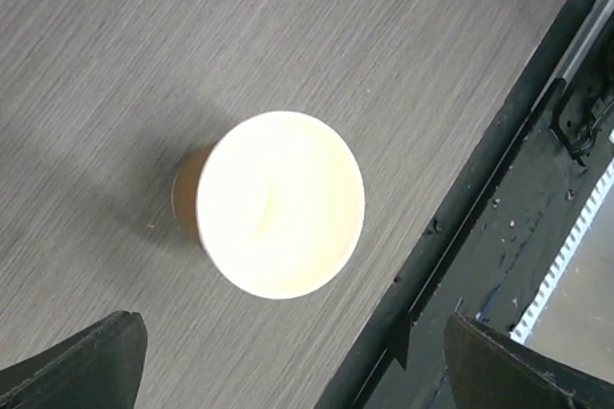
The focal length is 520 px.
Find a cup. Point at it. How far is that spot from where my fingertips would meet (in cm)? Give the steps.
Where the fingertips would meet: pixel (293, 324), depth ~ 14.9 cm
Cup: pixel (270, 197), depth ~ 33.7 cm
Ahead = object depth - fingertip depth = 33.7 - 14.9 = 18.8 cm
Right of the fingertips ~ -1.9 cm
Down from the fingertips ~ -5.9 cm
Distance = sqrt(ahead**2 + right**2 + down**2) = sqrt(18.8**2 + (-1.9)**2 + (-5.9)**2) = 19.8 cm
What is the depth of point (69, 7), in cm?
26.9
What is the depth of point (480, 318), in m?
0.452
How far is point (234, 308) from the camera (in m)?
0.341
